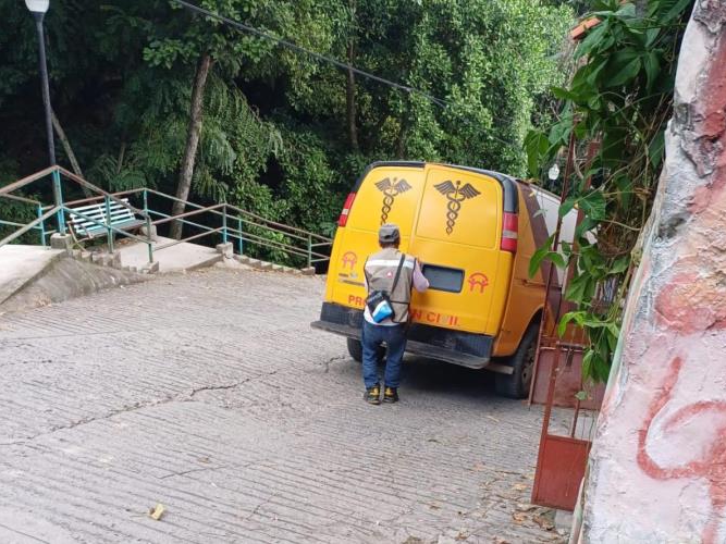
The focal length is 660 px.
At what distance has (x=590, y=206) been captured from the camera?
10.5 ft

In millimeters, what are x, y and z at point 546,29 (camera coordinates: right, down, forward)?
(5002, -6583, 17939)

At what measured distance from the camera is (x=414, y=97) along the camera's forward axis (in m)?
17.2

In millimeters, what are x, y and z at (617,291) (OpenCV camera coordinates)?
(1258, 94, 3252)

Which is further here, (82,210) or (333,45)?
(333,45)

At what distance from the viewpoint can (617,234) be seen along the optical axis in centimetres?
329

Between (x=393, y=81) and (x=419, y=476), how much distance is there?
1519cm

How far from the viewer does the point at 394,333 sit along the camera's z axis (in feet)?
20.0

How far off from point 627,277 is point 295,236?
13.9 meters

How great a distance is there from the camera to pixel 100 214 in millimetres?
11997

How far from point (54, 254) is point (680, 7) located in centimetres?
807

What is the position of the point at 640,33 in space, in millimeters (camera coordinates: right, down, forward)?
(1202, -1034, 2851)

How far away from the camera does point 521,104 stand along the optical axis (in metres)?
17.9

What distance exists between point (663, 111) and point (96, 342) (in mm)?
5840

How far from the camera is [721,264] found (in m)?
2.30

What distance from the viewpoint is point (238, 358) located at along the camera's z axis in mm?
7061

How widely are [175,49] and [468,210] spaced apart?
29.5 ft

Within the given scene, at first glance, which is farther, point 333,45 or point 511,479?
point 333,45

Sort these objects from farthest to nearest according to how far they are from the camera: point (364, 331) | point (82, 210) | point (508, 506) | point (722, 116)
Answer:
point (82, 210), point (364, 331), point (508, 506), point (722, 116)

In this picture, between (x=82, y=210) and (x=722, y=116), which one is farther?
(x=82, y=210)

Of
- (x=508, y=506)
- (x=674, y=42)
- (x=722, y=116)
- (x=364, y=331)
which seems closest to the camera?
(x=722, y=116)

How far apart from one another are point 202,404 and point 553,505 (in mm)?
2990

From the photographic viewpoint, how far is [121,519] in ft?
11.8
